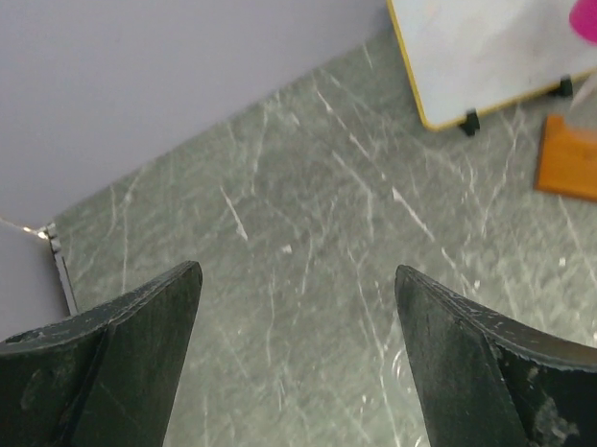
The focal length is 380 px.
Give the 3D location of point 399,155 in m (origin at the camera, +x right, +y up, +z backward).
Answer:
(0.155, 0.103, -0.574)

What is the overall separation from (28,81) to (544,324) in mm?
696

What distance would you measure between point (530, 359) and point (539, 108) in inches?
24.76

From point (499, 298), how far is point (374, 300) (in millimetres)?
157

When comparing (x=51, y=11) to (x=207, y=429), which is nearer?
(x=51, y=11)

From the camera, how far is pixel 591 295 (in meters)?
0.46

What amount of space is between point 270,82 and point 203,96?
0.387 feet

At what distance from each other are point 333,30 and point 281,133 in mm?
190

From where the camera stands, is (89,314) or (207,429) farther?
(207,429)

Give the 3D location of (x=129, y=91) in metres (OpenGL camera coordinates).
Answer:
(-0.239, 0.186, -0.529)

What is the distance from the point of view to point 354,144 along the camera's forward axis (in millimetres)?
595

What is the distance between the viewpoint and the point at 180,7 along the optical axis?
0.47 meters

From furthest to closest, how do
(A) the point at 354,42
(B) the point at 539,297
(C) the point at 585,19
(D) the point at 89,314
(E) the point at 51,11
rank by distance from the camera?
(A) the point at 354,42 → (B) the point at 539,297 → (E) the point at 51,11 → (C) the point at 585,19 → (D) the point at 89,314

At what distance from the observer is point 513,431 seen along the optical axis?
0.07m

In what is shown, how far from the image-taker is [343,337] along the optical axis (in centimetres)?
48.7

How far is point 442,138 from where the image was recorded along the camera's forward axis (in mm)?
572

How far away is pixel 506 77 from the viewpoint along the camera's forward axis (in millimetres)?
543

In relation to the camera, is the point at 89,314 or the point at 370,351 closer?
the point at 89,314

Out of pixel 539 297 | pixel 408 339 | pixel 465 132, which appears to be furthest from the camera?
pixel 465 132

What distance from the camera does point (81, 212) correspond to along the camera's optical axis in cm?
63.4

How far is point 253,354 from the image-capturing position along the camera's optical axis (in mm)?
498

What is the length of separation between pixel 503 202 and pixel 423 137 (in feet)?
0.50

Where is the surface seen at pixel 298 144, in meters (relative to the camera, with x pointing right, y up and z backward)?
(0.001, 0.129, -0.612)
